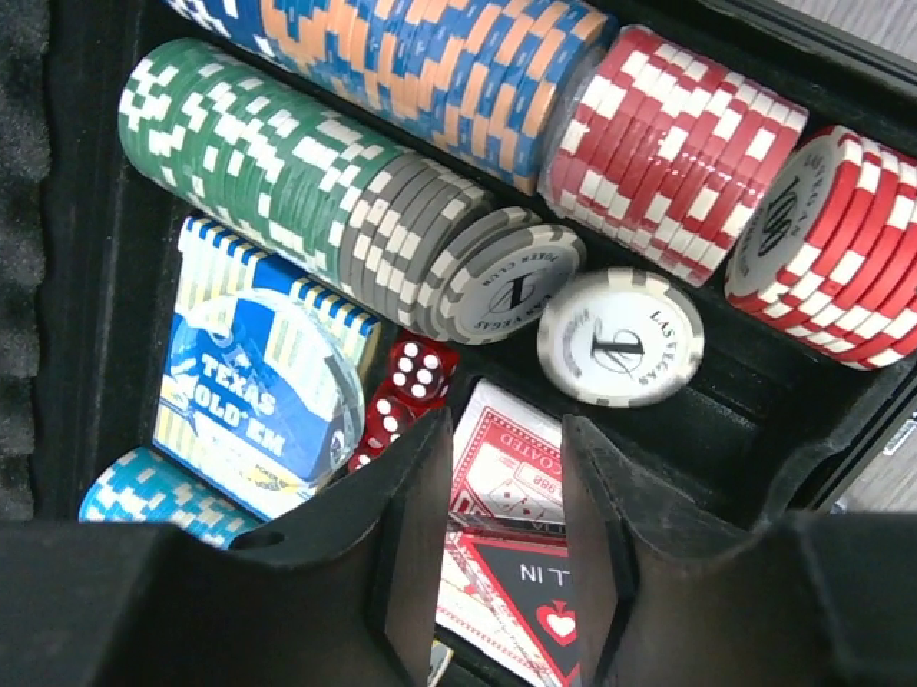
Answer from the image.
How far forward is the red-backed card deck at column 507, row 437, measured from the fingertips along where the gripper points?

7 millimeters from the fingertips.

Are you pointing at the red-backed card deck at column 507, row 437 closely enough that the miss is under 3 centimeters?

yes

